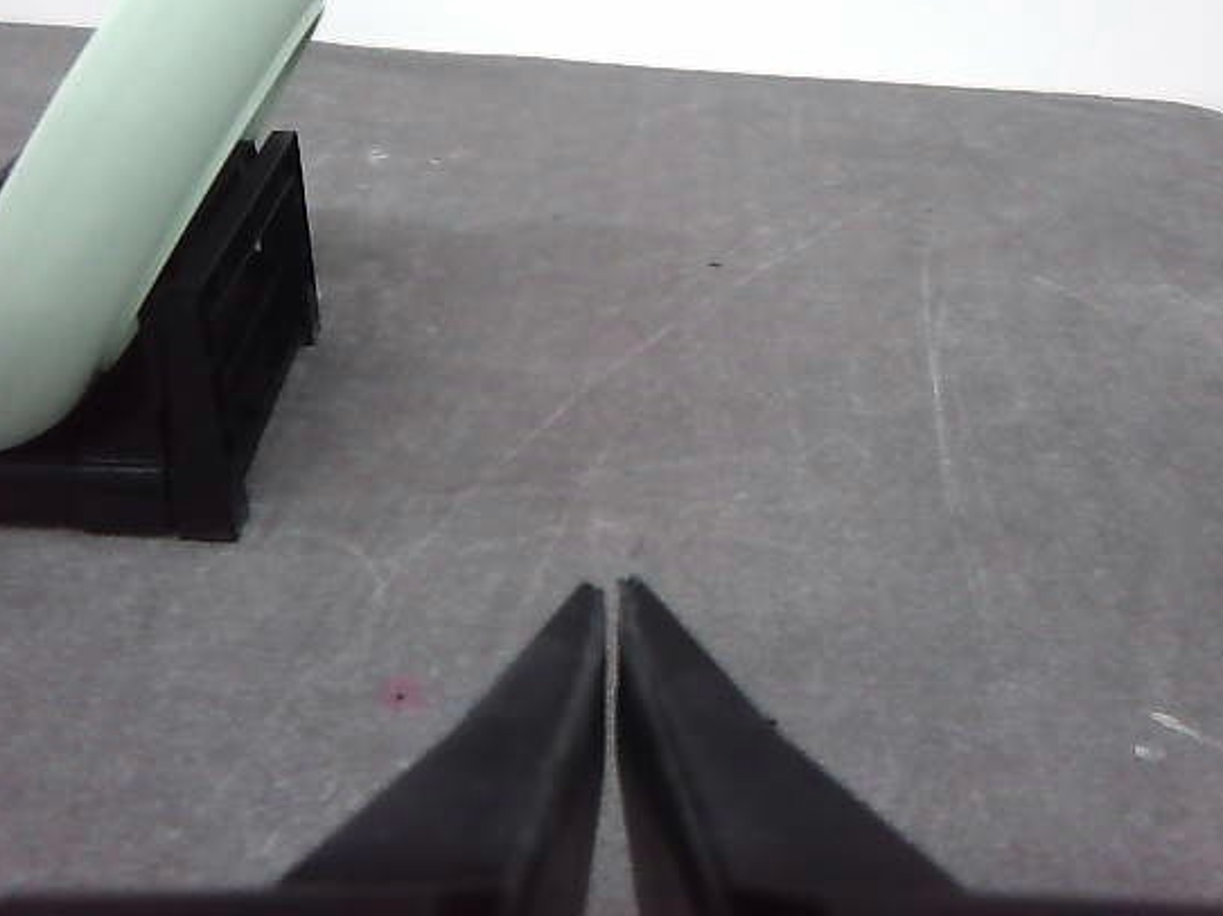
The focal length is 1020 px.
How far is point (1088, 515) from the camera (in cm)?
32.7
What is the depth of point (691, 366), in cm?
38.4
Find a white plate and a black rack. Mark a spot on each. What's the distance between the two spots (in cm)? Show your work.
White plate: pixel (170, 82), depth ≈ 20.8 cm
Black rack: pixel (150, 459), depth ≈ 28.1 cm
Difference in the image plane ≈ 9.1 cm
Depth difference = 28.1 - 20.8 = 7.3 cm
Distance = √(difference in the image plane² + depth difference²) = √(9.1² + 7.3²) = 11.7 cm
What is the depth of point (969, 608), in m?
0.289
